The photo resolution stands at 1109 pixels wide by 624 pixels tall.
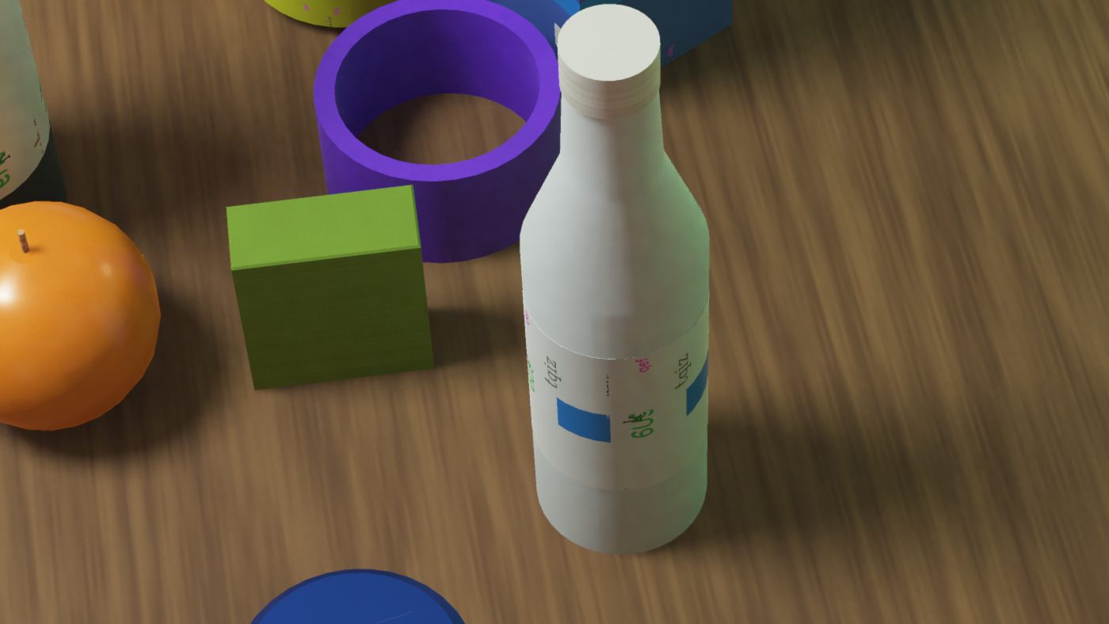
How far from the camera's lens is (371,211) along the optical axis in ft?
3.472

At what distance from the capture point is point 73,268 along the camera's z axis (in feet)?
3.437

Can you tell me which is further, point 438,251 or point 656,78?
point 438,251

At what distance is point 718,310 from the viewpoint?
1.118 meters

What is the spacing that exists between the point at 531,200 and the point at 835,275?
0.380 ft

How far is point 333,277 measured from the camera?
3.464 ft

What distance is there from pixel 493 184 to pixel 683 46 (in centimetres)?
12.4

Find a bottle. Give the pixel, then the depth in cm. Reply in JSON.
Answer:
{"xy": [616, 302], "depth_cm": 94.3}

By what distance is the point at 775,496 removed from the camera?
106.8cm

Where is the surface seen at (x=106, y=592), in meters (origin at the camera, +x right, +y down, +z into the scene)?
(-0.155, 0.097, 1.054)

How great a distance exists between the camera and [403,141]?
1172 millimetres

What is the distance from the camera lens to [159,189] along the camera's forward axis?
3.810ft

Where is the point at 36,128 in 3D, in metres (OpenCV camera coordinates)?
(-0.188, -0.067, 1.109)

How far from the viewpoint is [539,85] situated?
1.133m

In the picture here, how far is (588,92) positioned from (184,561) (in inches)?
10.57

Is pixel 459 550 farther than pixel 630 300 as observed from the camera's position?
Yes

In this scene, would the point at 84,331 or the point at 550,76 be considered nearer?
the point at 84,331

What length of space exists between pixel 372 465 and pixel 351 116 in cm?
15.1
